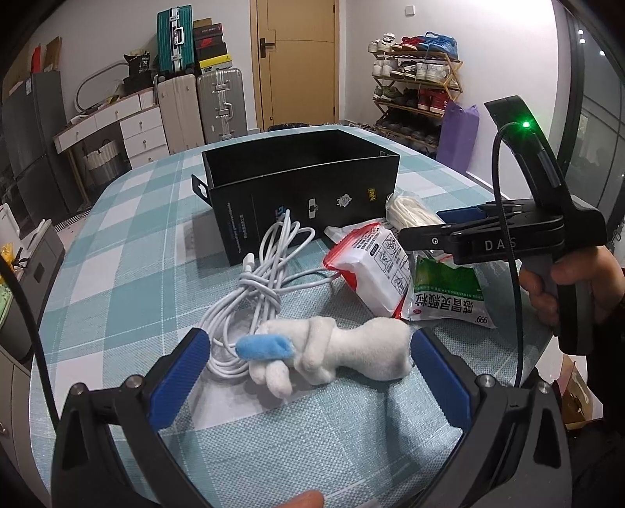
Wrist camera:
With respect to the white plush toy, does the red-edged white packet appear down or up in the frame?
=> Up.
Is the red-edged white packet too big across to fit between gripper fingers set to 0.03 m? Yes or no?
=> Yes.
